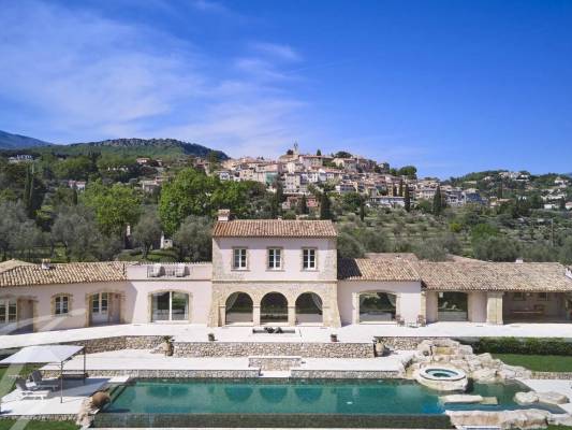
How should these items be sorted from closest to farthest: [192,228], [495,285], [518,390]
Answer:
[518,390], [495,285], [192,228]

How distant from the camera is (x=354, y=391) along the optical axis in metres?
21.4

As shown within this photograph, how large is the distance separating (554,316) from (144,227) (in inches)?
1535

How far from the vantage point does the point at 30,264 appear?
29.3 metres

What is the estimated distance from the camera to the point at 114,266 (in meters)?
30.6

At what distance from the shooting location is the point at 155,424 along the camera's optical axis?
692 inches

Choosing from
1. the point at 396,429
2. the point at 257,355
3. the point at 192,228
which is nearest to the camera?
the point at 396,429

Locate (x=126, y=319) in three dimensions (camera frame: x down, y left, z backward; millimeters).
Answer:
(6185, 9448, -30071)

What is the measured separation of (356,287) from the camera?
30.0m

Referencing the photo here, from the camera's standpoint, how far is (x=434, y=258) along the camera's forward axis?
44867mm

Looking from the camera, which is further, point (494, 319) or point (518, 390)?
point (494, 319)

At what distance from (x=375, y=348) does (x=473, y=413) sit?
7.95 metres

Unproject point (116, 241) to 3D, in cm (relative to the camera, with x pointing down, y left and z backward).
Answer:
(256, 1645, -4937)

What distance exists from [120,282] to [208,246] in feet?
57.7

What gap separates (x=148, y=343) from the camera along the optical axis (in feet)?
88.0

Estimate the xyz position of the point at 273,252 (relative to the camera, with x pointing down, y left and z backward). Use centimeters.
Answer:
(215, 75, -2957)

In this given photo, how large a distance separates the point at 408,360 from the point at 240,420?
9605 mm

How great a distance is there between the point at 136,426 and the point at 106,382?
4975 mm

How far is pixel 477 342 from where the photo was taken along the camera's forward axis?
26.0m

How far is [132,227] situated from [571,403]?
152 ft

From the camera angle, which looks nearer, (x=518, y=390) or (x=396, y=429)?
(x=396, y=429)

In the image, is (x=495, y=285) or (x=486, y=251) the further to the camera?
(x=486, y=251)

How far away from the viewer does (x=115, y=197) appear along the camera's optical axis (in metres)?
59.3
